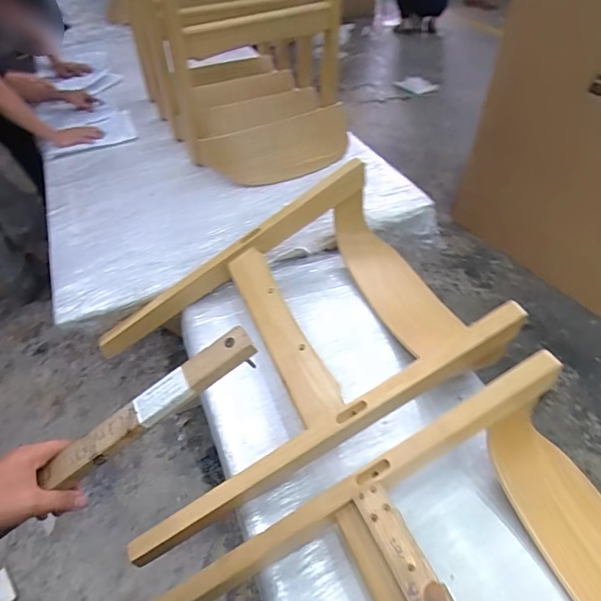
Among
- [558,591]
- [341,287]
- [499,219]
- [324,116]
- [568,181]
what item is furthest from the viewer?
[499,219]

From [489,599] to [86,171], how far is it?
4.955 ft

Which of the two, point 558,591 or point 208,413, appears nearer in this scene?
point 558,591

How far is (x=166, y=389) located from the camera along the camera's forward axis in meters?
0.520

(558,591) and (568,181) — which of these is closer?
(558,591)

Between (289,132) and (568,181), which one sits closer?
(289,132)

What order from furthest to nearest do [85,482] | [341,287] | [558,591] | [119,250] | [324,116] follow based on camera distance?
[85,482] → [324,116] → [119,250] → [341,287] → [558,591]

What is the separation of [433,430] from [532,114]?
163.4 cm

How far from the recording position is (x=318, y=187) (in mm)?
945

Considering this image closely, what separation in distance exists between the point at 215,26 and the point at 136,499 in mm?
1447

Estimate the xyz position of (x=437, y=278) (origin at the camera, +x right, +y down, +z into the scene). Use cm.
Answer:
(62.8, -10.0, 199.4)

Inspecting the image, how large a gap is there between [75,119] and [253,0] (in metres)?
1.084

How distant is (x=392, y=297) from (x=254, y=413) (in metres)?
0.376

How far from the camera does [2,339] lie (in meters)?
2.028

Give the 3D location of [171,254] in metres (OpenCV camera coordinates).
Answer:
(-0.323, -0.116, 1.089)

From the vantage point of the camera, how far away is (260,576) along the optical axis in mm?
648

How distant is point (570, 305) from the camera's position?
190.4cm

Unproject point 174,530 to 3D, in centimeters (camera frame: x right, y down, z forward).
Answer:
(-19.8, 36.0, 68.4)

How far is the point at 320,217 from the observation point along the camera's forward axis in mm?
1034

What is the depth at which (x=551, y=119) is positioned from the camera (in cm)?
169.6

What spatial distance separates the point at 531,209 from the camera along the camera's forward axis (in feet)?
6.451

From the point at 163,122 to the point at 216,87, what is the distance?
0.790ft

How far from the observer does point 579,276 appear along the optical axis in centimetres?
191.9
